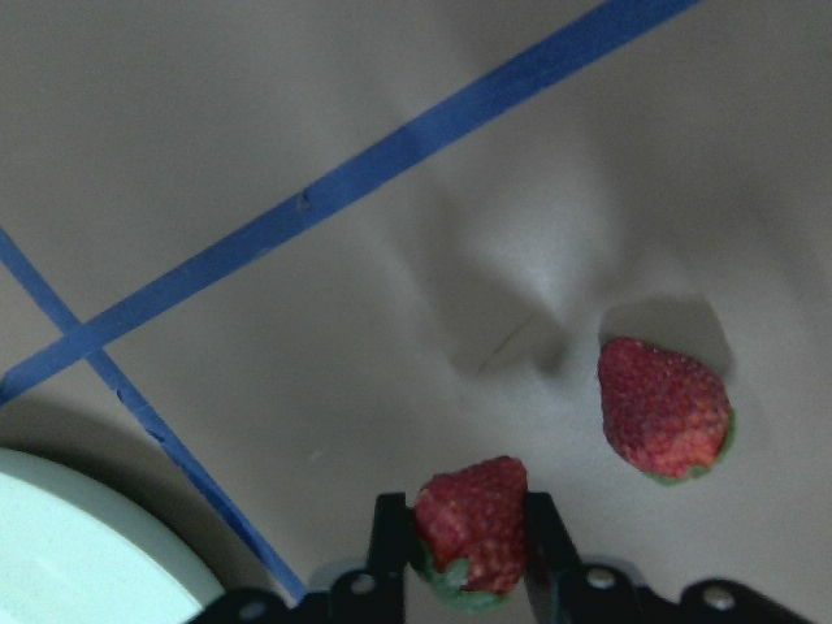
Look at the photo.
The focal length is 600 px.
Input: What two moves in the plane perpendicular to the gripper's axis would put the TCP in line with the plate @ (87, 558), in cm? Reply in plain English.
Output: You'd move 14.9 cm left and 5.2 cm down.
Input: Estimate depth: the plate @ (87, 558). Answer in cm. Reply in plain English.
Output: Roughly 24.8 cm from the viewpoint.
